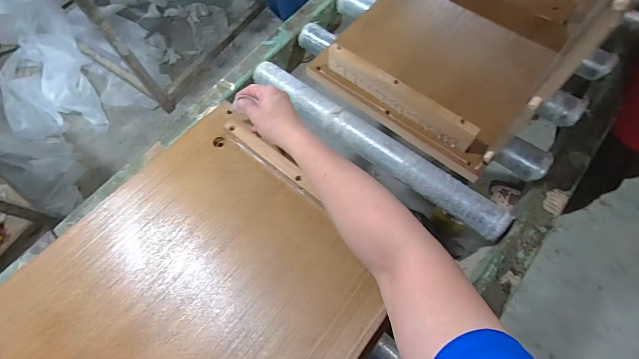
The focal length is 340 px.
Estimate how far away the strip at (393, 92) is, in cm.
61.9
